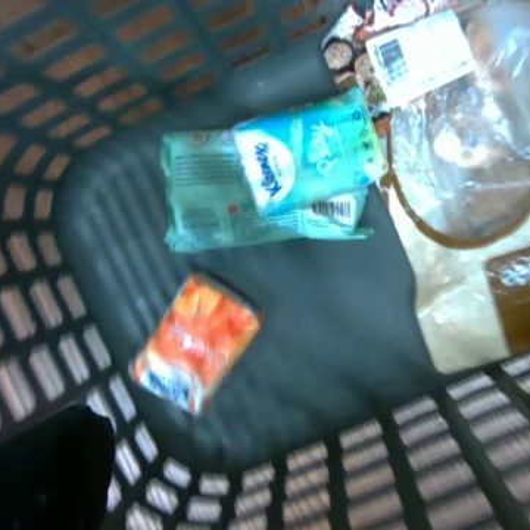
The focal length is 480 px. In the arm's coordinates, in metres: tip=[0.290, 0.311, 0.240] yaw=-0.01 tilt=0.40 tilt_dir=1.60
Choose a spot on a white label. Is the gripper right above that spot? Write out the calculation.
White label: at (420, 56)
Spot straight below the gripper: (322, 299)
Error right in the picture ≈ 0.054 m
Error up in the picture ≈ 0.141 m
Picture right, in the arm's axes = (cos(yaw), sin(yaw)) = (cos(-0.01), sin(-0.01)) = (1.000, -0.010)
Picture up, in the arm's axes = (-sin(yaw), cos(yaw)) = (0.010, 1.000)
Move = error right × picture right + error up × picture up = 0.054 × (1.000, -0.010) + 0.141 × (0.010, 1.000) = (0.055, 0.140) m
Target = tip + move = (0.290, 0.311) + (0.055, 0.140) = (0.345, 0.451) m
Length of the move = √(0.055² + 0.140²) = 0.150 m
Lined up (within 0.02 m)? 0.150 ≥ 0.02, so no
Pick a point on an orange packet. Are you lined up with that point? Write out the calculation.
Orange packet: at (209, 324)
Spot straight below the gripper: (322, 299)
Error right in the picture ≈ -0.068 m
Error up in the picture ≈ -0.013 m
Picture right, in the arm's axes = (cos(yaw), sin(yaw)) = (cos(-0.01), sin(-0.01)) = (1.000, -0.010)
Picture up, in the arm's axes = (-sin(yaw), cos(yaw)) = (0.010, 1.000)
Move = error right × picture right + error up × picture up = -0.068 × (1.000, -0.010) + (-0.013) × (0.010, 1.000) = (-0.068, -0.012) m
Target = tip + move = (0.290, 0.311) + (-0.068, -0.012) = (0.222, 0.299) m
Length of the move = √((-0.068)² + (-0.012)²) = 0.069 m
Lined up (within 0.02 m)? 0.069 ≥ 0.02, so no
